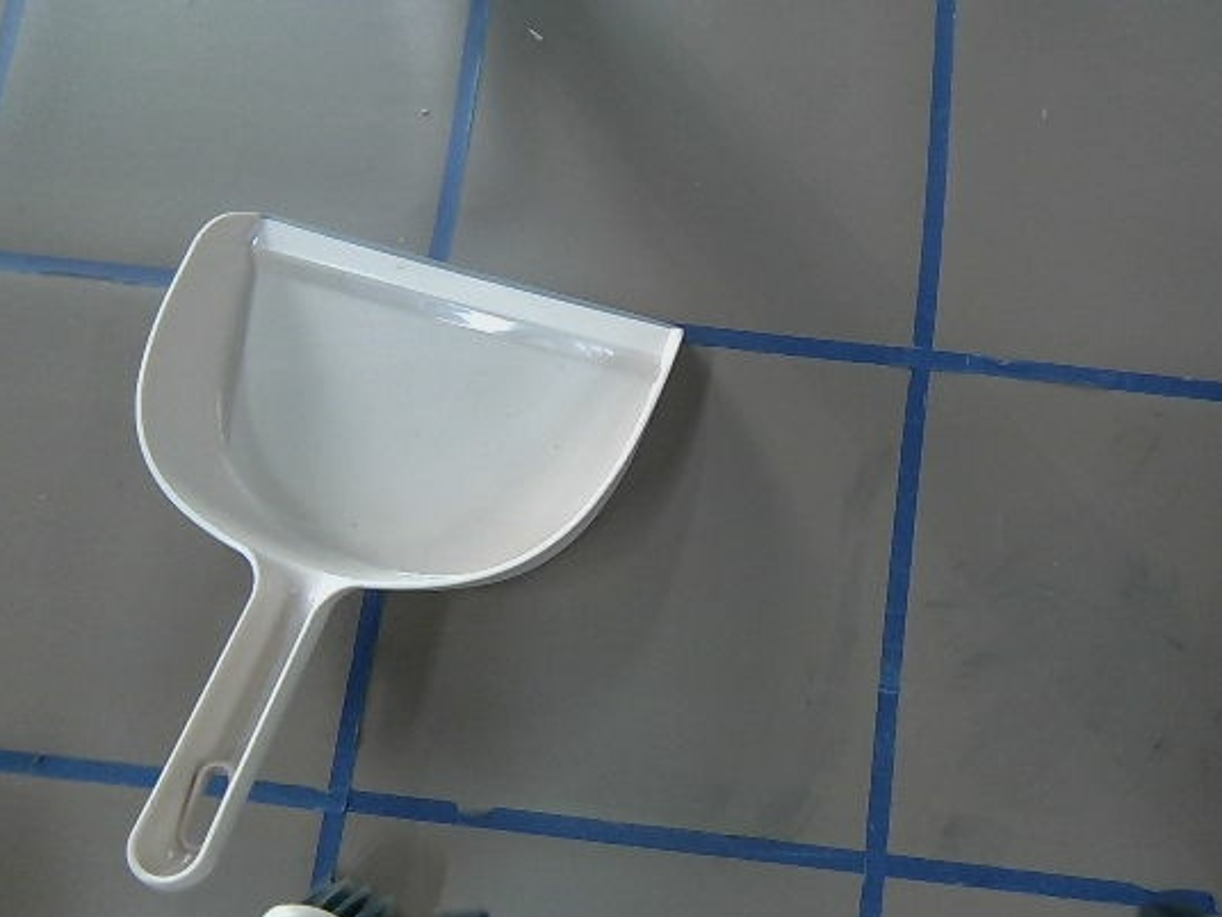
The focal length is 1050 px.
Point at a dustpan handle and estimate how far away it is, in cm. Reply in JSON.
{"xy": [174, 842], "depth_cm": 40.7}
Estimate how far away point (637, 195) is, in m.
0.524
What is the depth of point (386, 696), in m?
0.485
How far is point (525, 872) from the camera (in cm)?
47.2
